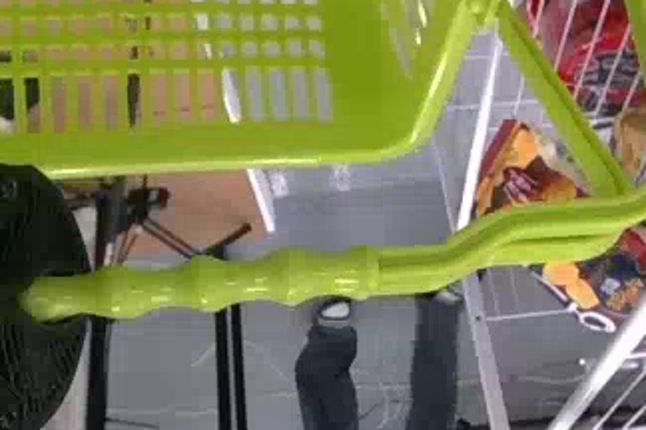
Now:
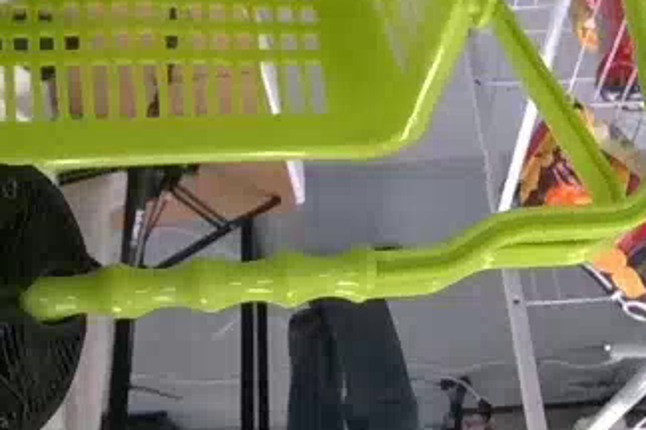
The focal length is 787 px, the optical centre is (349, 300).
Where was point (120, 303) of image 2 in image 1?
moved
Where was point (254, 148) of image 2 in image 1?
moved
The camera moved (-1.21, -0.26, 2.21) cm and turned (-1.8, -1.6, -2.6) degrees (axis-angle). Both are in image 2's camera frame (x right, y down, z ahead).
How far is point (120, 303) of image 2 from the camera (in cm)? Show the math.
Match in image 1: it moved, so can't triangulate
Depth by eye ≈ 16.2 cm
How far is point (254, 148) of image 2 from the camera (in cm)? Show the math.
Match in image 1: it moved, so can't triangulate
Depth by eye ≈ 33.0 cm
